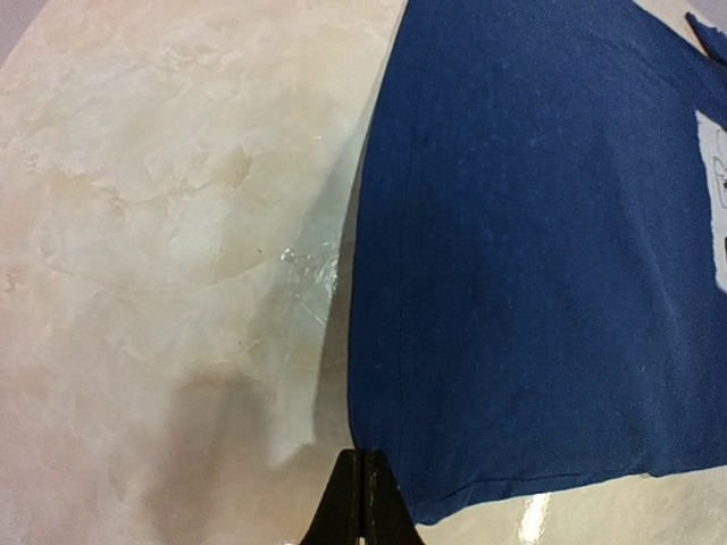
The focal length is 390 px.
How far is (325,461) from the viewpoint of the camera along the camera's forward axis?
13.4 cm

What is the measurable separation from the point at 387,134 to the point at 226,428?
5.55 inches

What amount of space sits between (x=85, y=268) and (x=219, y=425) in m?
0.085

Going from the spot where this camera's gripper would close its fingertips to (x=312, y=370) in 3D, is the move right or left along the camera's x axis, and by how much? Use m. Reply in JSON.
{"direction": "left", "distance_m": 0.018}

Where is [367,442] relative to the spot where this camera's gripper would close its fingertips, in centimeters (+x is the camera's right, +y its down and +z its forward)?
(0.2, 1.4, 4.5)

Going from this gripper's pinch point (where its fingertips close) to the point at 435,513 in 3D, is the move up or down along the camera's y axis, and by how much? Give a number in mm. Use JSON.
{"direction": "down", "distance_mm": 49}

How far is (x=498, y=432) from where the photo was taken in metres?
0.145

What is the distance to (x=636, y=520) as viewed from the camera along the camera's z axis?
14.9 cm

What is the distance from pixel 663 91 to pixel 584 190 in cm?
17.5

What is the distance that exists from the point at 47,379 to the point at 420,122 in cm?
20.3

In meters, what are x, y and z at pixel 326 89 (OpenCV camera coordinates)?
(-0.016, -0.084, 0.170)

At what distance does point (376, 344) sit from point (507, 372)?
2.27 inches

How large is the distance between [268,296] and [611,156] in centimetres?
20.9

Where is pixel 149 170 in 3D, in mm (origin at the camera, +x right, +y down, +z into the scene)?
(-91, -41, 146)

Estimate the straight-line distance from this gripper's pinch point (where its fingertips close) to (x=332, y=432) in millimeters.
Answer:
47

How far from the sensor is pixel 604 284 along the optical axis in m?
0.172

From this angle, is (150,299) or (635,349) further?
(635,349)

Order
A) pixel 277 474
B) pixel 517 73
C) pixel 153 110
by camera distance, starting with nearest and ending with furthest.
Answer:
pixel 277 474 → pixel 153 110 → pixel 517 73

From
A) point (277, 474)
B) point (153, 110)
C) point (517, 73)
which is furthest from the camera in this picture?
point (517, 73)

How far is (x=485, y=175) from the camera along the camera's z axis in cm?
17.2

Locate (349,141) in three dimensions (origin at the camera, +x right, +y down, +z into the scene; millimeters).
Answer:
(-5, -55, 165)

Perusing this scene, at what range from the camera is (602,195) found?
0.185 metres

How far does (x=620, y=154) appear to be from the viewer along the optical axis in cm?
19.6

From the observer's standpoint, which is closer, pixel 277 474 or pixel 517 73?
pixel 277 474

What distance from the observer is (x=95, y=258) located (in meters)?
0.134

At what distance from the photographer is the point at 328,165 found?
161 mm
